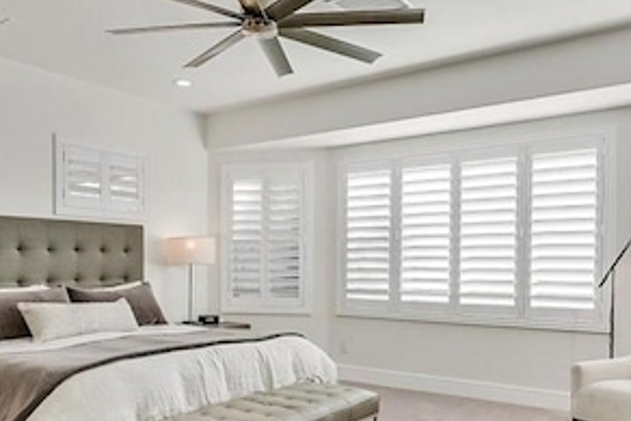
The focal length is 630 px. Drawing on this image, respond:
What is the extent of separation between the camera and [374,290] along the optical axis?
606 cm

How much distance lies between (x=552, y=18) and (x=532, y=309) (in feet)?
7.37

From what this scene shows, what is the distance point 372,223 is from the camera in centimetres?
614

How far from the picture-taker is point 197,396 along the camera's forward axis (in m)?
3.15

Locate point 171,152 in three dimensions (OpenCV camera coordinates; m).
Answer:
(-1.38, -0.54, 6.10)

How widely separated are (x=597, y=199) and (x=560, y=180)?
1.03 feet

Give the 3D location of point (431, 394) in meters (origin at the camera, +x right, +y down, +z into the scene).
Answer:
(1.02, 1.65, 5.55)

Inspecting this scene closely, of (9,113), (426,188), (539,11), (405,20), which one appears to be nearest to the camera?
(405,20)

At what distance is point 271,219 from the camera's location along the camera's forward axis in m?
6.38

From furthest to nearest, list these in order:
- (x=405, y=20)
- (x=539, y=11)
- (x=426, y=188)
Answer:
1. (x=426, y=188)
2. (x=539, y=11)
3. (x=405, y=20)

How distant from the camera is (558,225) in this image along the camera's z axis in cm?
506

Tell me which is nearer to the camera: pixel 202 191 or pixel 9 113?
pixel 9 113

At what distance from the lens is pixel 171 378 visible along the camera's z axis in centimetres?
305

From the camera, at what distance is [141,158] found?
5776mm

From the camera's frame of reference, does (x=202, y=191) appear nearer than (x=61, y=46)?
No

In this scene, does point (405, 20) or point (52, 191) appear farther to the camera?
point (52, 191)

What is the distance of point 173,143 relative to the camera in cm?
613

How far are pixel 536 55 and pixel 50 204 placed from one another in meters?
3.80

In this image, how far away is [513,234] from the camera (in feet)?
17.3

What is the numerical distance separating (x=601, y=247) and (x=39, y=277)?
428cm

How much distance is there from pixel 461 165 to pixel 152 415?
366 cm

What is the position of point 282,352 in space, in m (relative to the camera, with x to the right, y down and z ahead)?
(-0.21, 0.87, 3.77)

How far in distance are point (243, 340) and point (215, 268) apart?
8.88 feet
